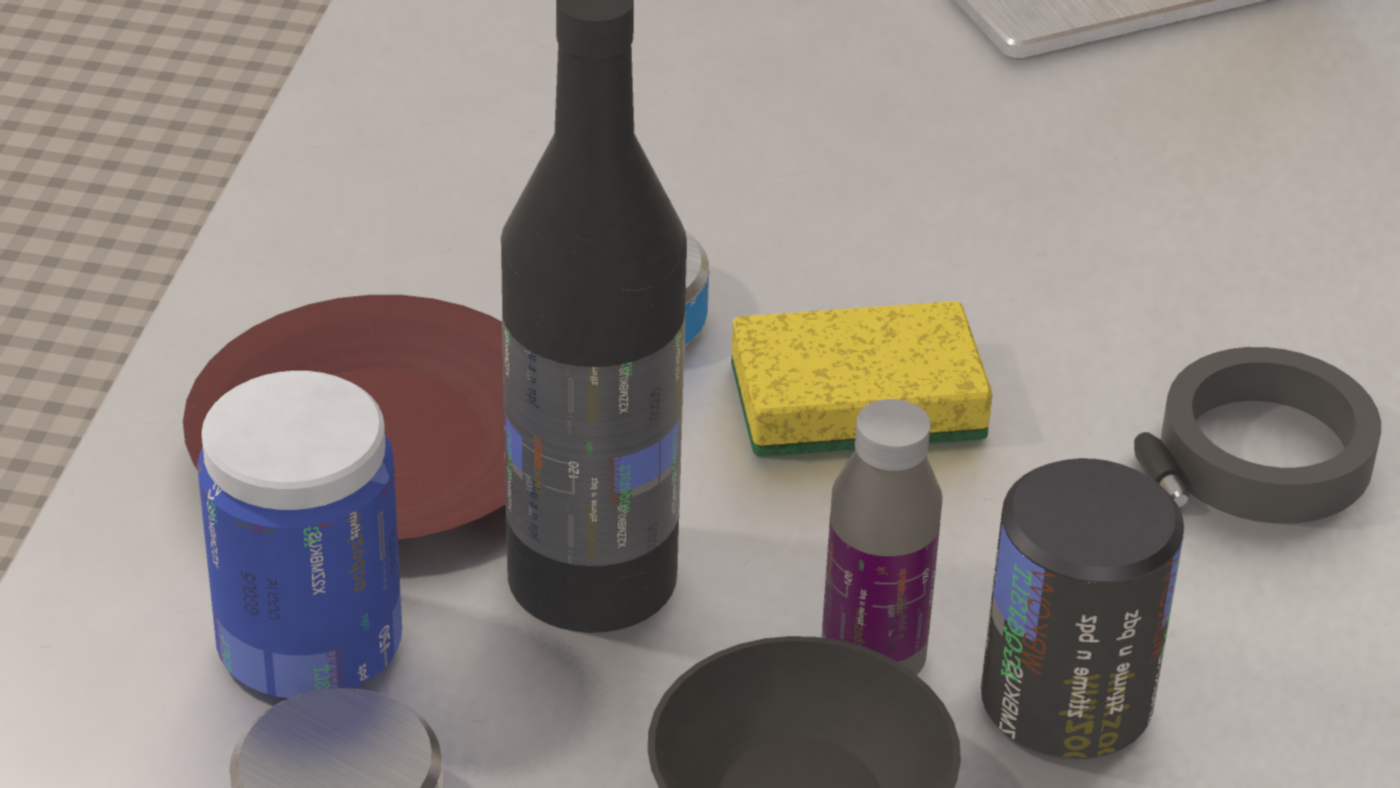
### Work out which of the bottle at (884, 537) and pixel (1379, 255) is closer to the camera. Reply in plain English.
It's the bottle at (884, 537).

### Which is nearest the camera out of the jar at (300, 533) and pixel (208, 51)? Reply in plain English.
The closer one is the jar at (300, 533).

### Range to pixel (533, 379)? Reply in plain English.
1.26 meters, roughly.

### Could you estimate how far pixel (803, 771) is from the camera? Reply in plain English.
Depth: 1.28 meters.

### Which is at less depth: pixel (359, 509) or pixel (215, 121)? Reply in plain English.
It's pixel (359, 509).

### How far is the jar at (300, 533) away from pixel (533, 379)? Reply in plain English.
Somewhere around 0.11 meters.

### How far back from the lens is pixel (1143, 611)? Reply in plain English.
Depth: 1.24 meters.

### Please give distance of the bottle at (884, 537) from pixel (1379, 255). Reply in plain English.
roughly 0.43 meters

